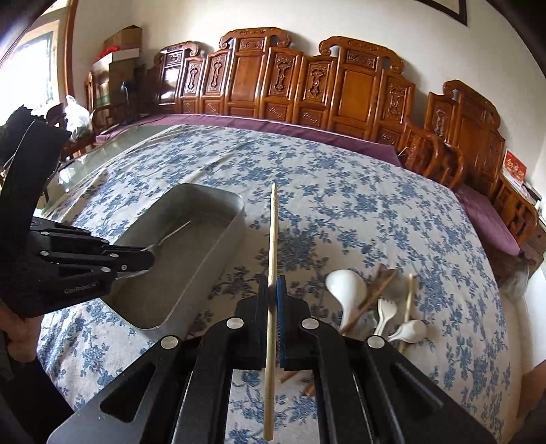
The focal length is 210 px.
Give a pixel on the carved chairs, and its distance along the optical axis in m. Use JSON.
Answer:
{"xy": [342, 92], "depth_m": 0.991}

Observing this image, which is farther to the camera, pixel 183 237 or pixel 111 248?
pixel 183 237

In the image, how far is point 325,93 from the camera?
3.367 feet

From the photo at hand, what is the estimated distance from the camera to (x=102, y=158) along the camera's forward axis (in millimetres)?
510

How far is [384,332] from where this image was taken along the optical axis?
0.202 meters

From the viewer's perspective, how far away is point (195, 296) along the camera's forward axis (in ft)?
0.634

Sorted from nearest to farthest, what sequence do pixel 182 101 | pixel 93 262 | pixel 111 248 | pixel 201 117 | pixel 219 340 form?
pixel 219 340, pixel 93 262, pixel 111 248, pixel 201 117, pixel 182 101

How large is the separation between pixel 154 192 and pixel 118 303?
0.803 ft

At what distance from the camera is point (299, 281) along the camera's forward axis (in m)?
0.252

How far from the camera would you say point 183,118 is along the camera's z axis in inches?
48.54

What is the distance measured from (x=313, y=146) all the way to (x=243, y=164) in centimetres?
25.0

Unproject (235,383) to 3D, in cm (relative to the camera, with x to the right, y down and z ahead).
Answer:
(-3.4, 14.5, 16.0)

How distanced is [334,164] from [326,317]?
1.342 feet

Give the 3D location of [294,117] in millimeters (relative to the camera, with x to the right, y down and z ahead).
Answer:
(138, -696, 1162)

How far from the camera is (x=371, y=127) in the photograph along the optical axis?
1030 millimetres

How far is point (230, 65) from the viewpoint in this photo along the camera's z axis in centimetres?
109.7

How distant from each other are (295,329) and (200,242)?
23.4 centimetres

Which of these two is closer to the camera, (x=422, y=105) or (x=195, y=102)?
(x=422, y=105)
